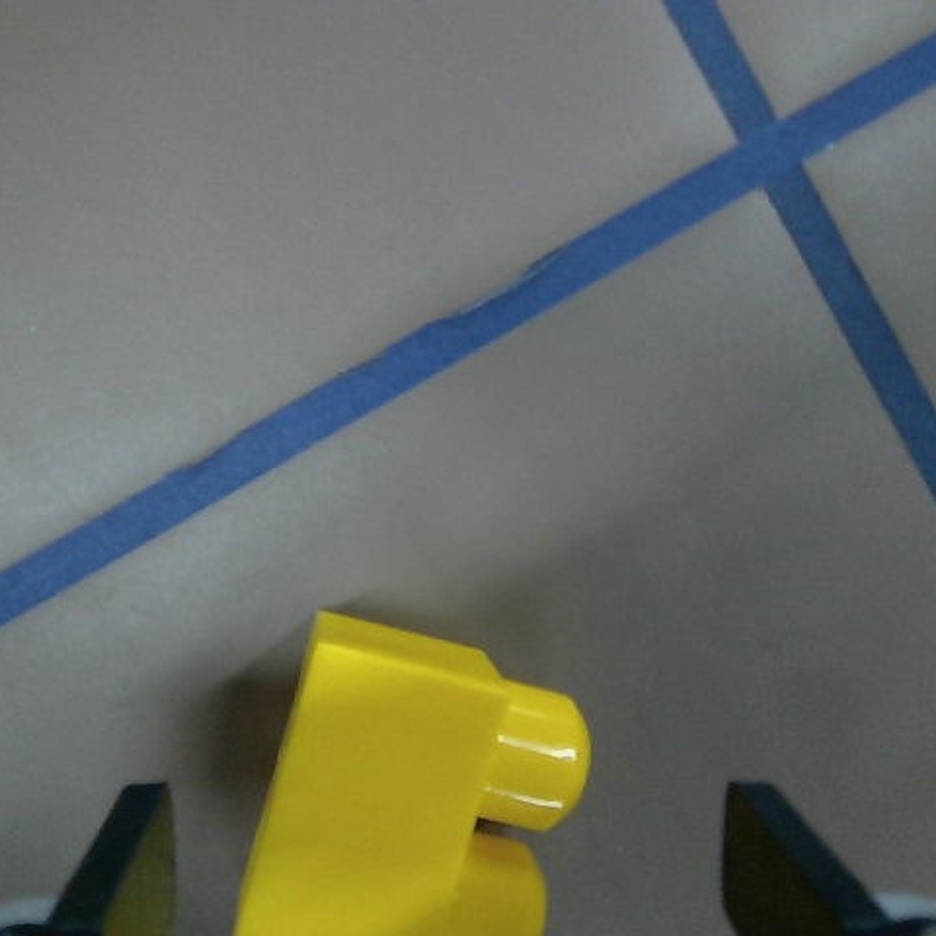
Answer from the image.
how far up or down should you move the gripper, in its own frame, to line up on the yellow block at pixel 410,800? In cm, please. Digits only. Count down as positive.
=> 0.3
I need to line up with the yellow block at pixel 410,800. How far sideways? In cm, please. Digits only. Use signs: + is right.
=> -0.8
